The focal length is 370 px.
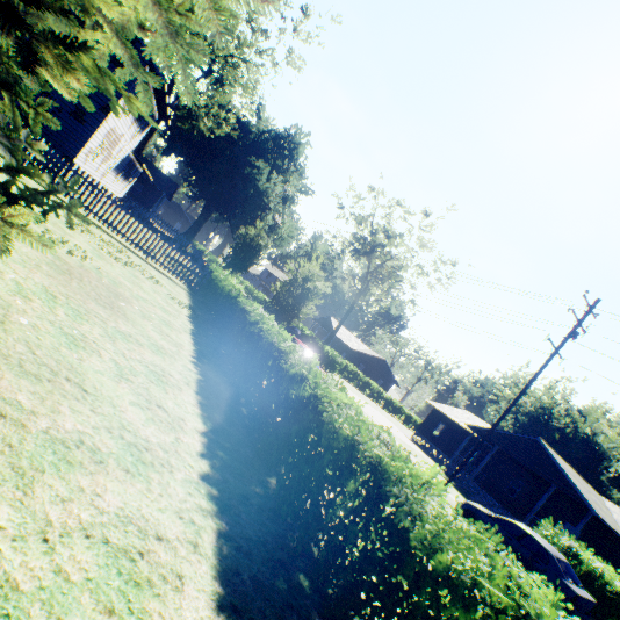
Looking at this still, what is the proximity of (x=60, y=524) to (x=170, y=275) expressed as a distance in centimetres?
1803

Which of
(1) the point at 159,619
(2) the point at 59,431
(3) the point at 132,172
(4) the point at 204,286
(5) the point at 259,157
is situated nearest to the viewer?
(1) the point at 159,619

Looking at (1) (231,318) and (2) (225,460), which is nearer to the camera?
(2) (225,460)

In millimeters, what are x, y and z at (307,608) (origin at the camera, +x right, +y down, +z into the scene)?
(-37, 3138, 3716)

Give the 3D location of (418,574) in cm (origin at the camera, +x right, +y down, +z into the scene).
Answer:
(92, 227, 310)

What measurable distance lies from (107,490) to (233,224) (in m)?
66.3

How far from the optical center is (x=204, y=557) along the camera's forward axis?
10.9 ft

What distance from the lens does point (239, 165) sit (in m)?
56.2

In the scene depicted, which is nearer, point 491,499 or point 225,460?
point 225,460

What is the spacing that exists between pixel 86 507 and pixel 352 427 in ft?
10.7

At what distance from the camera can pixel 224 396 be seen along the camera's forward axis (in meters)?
8.02

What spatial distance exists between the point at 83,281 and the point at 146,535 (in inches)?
267

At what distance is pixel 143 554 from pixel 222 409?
434 centimetres

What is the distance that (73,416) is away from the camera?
381cm

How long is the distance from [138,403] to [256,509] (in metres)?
2.17

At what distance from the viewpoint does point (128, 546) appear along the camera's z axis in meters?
2.85

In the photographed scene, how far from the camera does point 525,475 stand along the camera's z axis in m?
31.9

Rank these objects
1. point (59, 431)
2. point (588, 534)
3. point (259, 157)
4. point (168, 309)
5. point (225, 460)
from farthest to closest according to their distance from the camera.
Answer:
point (259, 157) → point (588, 534) → point (168, 309) → point (225, 460) → point (59, 431)

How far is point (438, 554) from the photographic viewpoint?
9.95ft

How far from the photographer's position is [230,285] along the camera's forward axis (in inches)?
673

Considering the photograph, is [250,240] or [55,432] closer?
[55,432]

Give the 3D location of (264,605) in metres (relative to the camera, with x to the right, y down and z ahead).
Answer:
(-0.44, 2.79, 3.33)

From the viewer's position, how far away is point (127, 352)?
20.9 ft
